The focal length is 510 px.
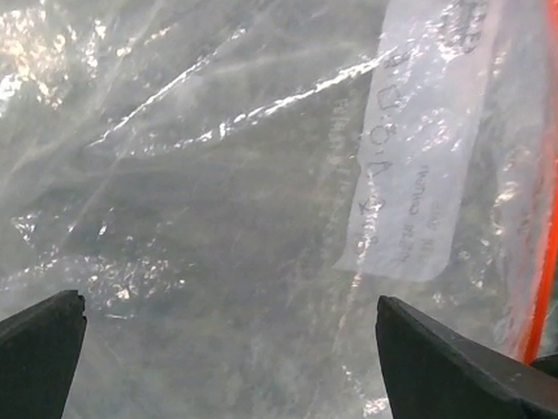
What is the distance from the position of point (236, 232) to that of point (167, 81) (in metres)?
0.071

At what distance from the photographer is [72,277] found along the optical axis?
0.202 m

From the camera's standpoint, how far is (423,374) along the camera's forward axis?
0.110m

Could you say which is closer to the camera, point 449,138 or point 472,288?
point 449,138

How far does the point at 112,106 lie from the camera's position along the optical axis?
20.0 cm

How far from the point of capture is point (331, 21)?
233mm

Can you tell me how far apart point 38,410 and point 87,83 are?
12.7cm

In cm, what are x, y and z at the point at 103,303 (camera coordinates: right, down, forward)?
(-7.4, 4.0, 20.9)

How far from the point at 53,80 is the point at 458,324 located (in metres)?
0.242

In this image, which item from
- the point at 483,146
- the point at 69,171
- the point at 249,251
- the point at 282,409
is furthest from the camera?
the point at 483,146

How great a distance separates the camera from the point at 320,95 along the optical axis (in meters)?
0.236

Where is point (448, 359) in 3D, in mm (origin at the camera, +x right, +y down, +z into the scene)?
(32, 29, 97)

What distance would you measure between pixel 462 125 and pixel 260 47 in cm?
11.7

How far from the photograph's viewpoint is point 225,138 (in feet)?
0.724

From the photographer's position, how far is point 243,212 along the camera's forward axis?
229mm

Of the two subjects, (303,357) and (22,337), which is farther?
(303,357)

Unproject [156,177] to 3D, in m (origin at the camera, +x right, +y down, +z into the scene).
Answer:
(-0.051, -0.013, 0.211)

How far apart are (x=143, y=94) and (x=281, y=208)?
0.079 m

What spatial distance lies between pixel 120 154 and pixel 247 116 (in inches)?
2.24

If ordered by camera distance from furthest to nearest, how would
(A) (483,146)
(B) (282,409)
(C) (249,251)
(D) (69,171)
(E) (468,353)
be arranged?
(A) (483,146) → (B) (282,409) → (C) (249,251) → (D) (69,171) → (E) (468,353)

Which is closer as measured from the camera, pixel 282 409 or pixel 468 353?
pixel 468 353

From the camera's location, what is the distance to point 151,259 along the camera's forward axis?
8.46 inches

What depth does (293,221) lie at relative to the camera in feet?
0.787
